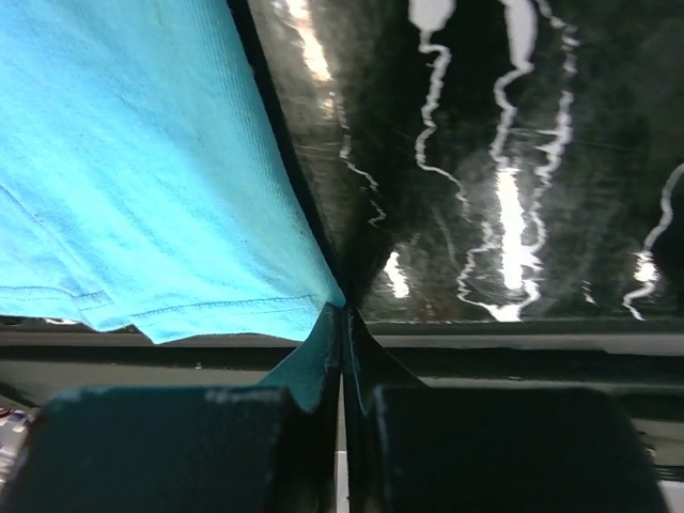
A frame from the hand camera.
Question: The point at <506, 216> is how far from the camera? Tell me briefly.
Answer: Close to 4 inches.

Question: The point at <636, 270> is how far from the camera? Tell me briefly.
Answer: Close to 4 inches.

Question: The point at <619, 189> is how far from the camera? Tell me briefly.
Answer: Close to 4 inches.

Question: The point at <186, 348> is how far from the camera? Tell me briefly.
Answer: Close to 9 inches.

Question: The point at <156, 263> is how far from the camera? Tell me briefly.
Answer: Close to 6 inches.

Question: The point at <562, 367> is how far from the camera? Tell me briefly.
Answer: Close to 7 inches.

Question: At what distance from the camera does the point at <352, 205> appear? Tell me briefly.
Answer: Around 4 inches.

Question: Length of the straight line joining the point at <186, 348> and the point at <506, 216>? Tell me briefly.
Answer: It's about 7 inches.

